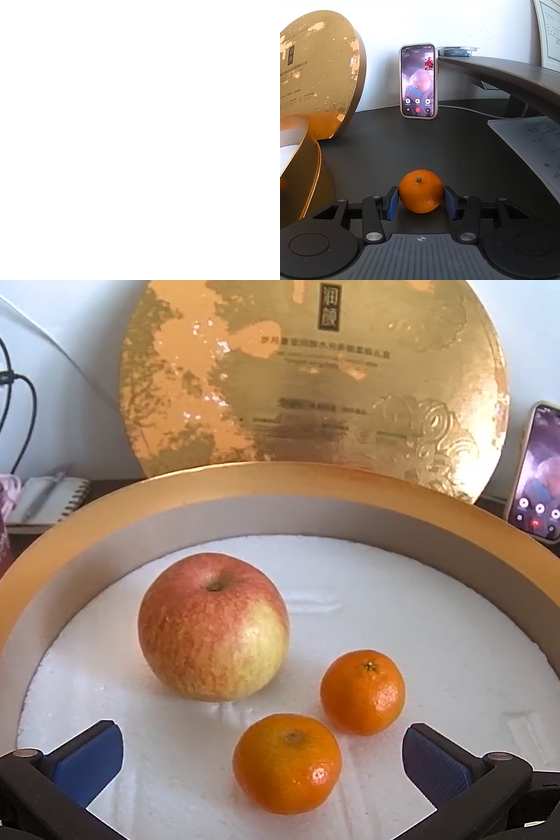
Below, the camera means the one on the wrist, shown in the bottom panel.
Query: What distance separates the gold lid at (316, 356) from the camera in meters?
Result: 0.354
Query: What distance separates the red-yellow apple at (213, 635) from the camera in meters?
Result: 0.213
Query: gripper aperture needed for the red-yellow apple at (213, 635) in meters?
Result: 0.078
